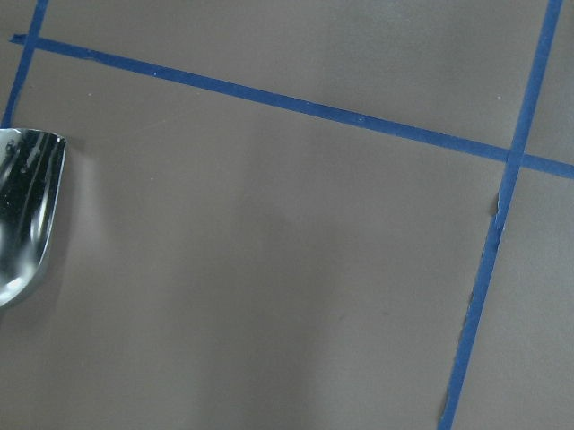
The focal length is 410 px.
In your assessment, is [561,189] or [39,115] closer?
[561,189]

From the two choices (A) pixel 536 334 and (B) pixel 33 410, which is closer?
(A) pixel 536 334

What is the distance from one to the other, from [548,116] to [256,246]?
0.244 metres

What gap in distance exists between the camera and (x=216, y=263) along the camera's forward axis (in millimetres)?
330

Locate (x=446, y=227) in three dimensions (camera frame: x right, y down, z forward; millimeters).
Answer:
(120, 11, 316)

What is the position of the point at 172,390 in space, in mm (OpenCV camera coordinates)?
(-92, 140, 329)

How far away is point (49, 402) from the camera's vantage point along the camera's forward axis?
337 mm

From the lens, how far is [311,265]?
0.323 meters

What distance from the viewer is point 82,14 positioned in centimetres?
34.6

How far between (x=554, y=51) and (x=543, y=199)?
11.3 cm

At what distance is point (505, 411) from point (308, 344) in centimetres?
15.4

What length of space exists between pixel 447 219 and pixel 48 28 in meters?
0.362

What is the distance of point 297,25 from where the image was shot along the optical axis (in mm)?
331

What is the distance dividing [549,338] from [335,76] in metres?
0.255

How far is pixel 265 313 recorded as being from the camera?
1.066ft

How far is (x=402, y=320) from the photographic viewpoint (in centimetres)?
31.6

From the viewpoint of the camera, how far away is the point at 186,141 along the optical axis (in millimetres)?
335

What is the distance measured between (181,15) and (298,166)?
15.7cm

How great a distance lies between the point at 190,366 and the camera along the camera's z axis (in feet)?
1.077

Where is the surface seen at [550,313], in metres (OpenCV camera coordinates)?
(0.195, 0.074, 0.307)
